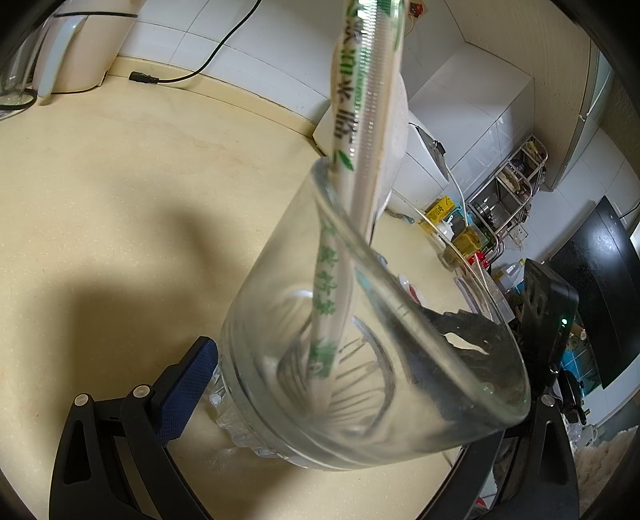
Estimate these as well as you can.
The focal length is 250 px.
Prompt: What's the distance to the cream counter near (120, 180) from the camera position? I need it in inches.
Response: 5.7

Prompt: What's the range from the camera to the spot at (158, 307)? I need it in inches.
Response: 4.6

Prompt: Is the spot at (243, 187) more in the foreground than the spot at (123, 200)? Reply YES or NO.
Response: NO

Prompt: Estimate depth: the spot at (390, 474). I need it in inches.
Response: 4.6

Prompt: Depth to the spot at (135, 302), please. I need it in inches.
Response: 4.2

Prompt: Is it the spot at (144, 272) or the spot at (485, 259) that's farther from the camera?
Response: spot at (485, 259)

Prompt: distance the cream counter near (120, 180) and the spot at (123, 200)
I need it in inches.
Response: 1.1

